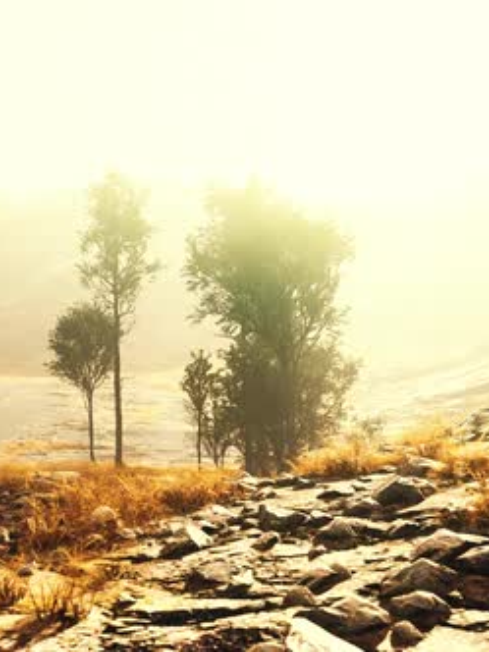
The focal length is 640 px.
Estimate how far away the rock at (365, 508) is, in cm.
676.8
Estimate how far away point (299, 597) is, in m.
4.277
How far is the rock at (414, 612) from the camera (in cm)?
379.5
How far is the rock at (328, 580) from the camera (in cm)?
466.8
